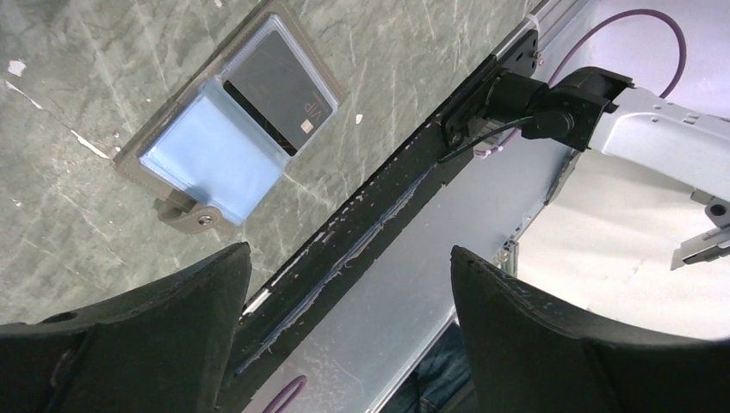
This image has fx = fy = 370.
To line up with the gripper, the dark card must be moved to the right in this image.
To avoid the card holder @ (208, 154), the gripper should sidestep right.
